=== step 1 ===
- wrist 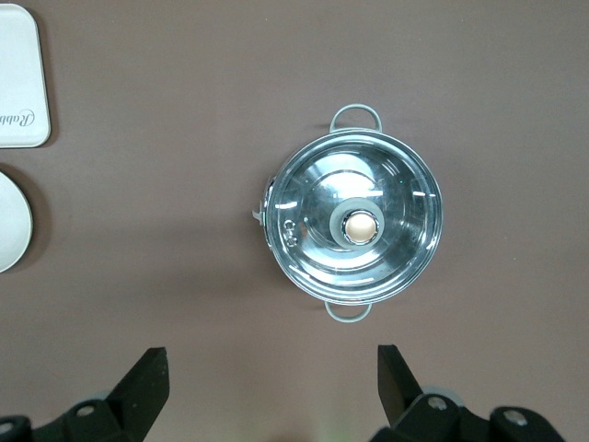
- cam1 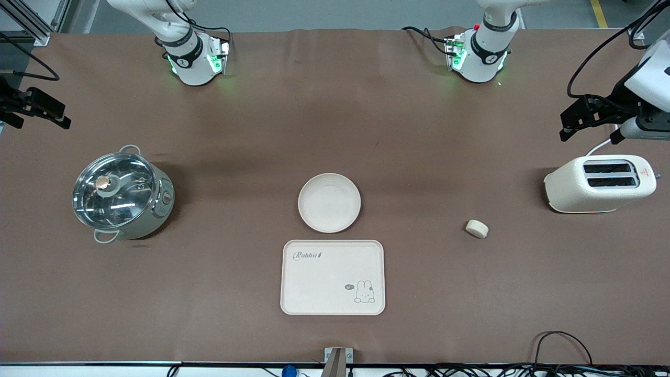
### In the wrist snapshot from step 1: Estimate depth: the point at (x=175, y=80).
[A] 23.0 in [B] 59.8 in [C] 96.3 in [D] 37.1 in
[A]

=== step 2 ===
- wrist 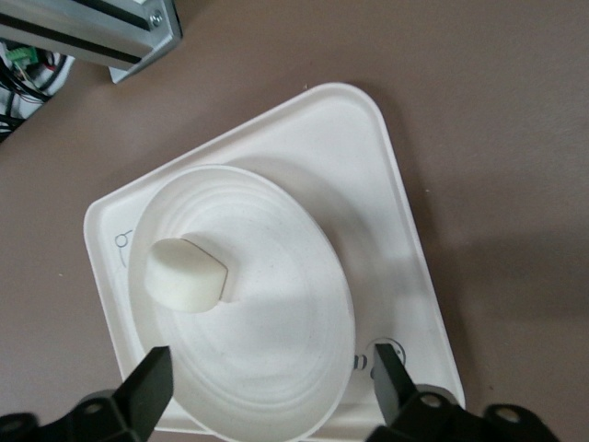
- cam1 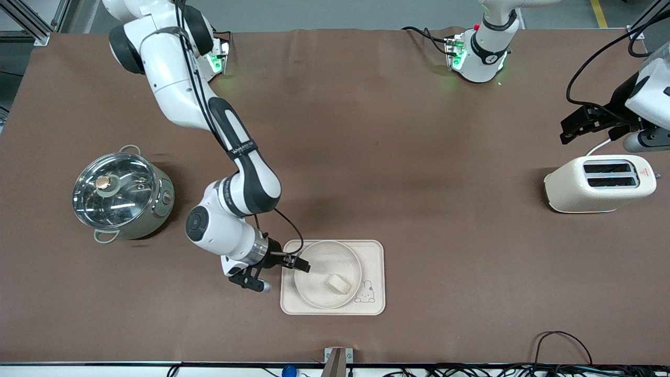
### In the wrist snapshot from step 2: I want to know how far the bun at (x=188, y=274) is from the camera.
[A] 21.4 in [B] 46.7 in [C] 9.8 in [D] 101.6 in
[C]

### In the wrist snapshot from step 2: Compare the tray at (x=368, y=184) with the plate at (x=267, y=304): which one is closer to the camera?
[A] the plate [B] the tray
[B]

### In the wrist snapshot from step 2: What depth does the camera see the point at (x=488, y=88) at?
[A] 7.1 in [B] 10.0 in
[A]

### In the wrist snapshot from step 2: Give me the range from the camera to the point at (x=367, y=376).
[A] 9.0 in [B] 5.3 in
[A]

